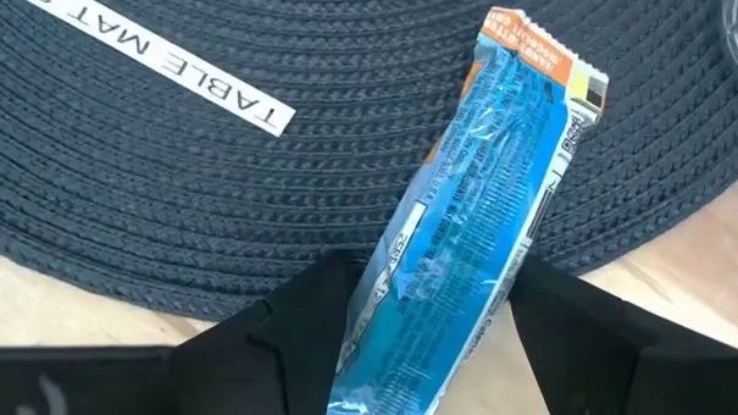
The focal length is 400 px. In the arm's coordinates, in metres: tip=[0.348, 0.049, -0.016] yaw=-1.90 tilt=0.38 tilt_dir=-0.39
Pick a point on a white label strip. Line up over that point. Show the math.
White label strip: pixel (61, 0)
Going straight down, the gripper lands at: (428, 264)
Error right in the image ~ -0.097 m
Error up in the image ~ 0.070 m
Image right, in the arm's axes = (cos(yaw), sin(yaw)) = (cos(-1.90), sin(-1.90)) = (-0.323, -0.946)
Image up, in the arm's axes = (-sin(yaw), cos(yaw)) = (0.946, -0.323)
Move = error right * image right + error up * image up = -0.097 * (-0.323, -0.946) + 0.070 * (0.946, -0.323) = (0.098, 0.069) m
Goal = tip + move = (0.348, 0.049) + (0.098, 0.069) = (0.446, 0.118) m
Length of the move = sqrt(0.098**2 + 0.069**2) = 0.120 m
Already lined up (within 0.02 m)? 0.120 >= 0.02, so no
